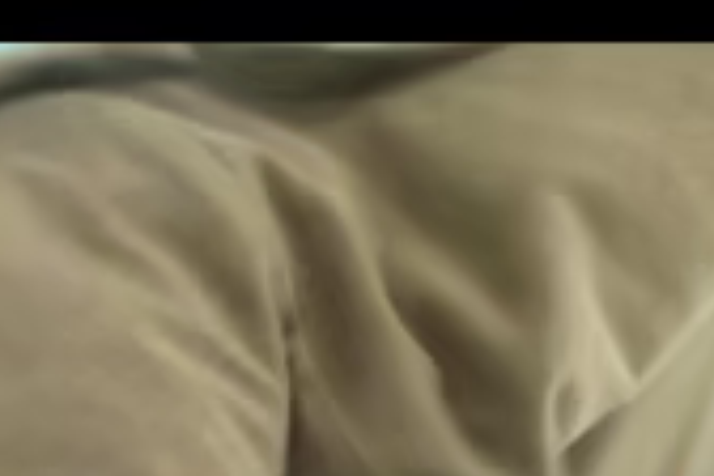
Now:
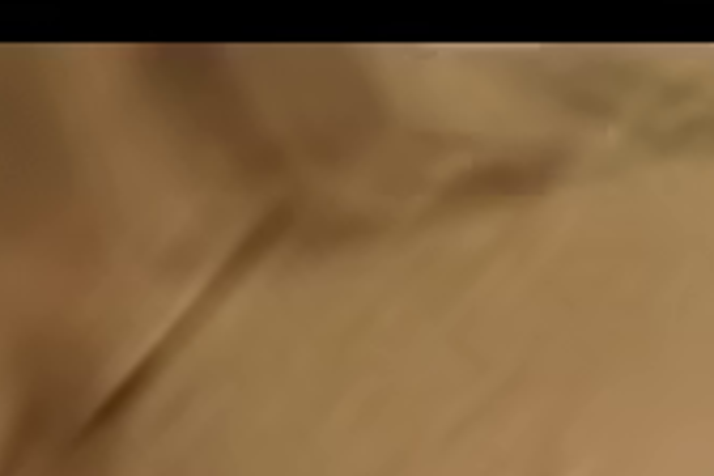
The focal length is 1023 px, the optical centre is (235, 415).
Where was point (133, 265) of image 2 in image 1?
out of view
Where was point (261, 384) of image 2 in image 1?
out of view
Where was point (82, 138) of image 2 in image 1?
out of view
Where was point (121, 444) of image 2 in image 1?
out of view
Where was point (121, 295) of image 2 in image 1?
out of view
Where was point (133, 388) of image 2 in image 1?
out of view
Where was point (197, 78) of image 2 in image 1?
out of view
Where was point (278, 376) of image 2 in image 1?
out of view
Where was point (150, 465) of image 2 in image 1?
out of view
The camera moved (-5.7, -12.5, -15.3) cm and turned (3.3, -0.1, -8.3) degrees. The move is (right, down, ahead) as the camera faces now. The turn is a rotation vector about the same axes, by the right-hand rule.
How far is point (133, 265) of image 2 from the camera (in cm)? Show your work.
In image 1: out of view, so can't triangulate
Depth by eye: about 30.4 cm
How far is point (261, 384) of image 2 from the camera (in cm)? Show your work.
In image 1: out of view, so can't triangulate
Depth by eye: about 34.3 cm
